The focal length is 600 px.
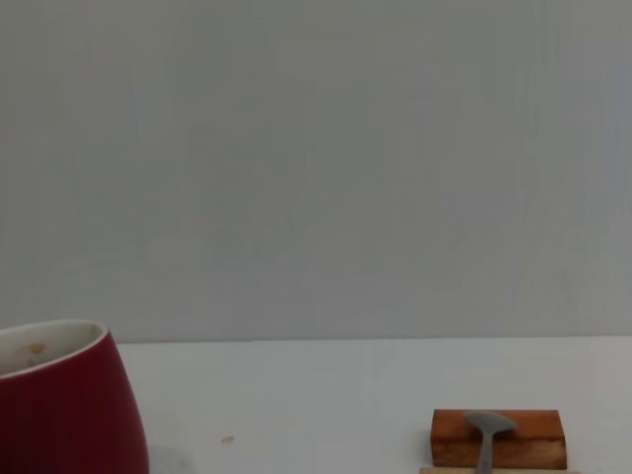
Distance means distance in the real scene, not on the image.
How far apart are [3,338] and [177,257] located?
0.698 feet

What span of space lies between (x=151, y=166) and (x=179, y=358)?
0.511ft

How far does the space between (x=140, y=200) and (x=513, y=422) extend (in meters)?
0.333

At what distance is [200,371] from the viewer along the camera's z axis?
0.449 m

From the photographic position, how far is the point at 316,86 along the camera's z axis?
436 millimetres

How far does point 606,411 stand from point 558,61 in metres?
0.225

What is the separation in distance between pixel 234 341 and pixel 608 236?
30.2 cm

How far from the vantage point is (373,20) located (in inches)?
16.39

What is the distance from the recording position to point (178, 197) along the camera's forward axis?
1.580 ft

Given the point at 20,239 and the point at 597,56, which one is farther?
the point at 20,239

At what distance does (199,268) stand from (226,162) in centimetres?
9.3

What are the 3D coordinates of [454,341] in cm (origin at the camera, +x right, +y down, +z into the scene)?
(10.1, 7.9, 45.9)

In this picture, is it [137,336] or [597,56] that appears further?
[137,336]

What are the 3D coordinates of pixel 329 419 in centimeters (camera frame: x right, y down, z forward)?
(0.4, 10.6, 35.2)

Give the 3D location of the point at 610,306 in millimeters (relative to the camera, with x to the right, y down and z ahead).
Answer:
(208, 49, 436)

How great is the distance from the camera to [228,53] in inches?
17.39

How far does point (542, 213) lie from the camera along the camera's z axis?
0.430m

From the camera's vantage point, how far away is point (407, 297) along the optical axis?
18.31 inches

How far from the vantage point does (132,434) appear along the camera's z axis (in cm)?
26.6

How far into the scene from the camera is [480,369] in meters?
0.401
